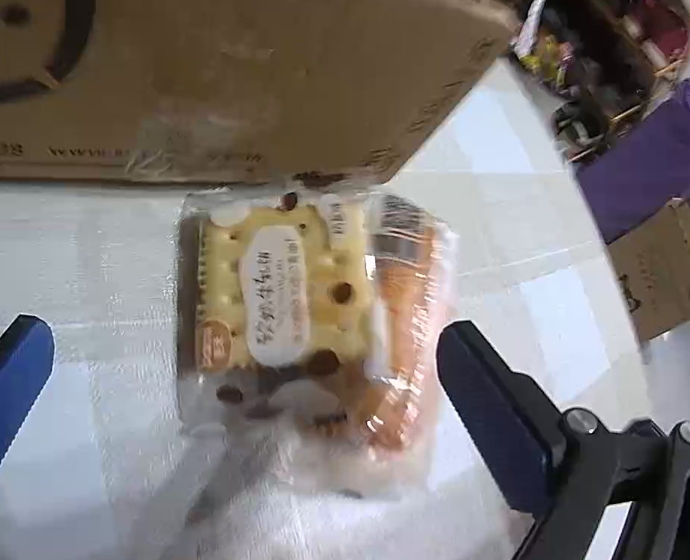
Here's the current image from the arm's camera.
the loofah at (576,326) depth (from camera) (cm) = No loofah visible.
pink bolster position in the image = No pink bolster in view.
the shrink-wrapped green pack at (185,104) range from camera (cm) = No shrink-wrapped green pack in this image.
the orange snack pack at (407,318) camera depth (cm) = 19.1
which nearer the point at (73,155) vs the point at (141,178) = point at (73,155)
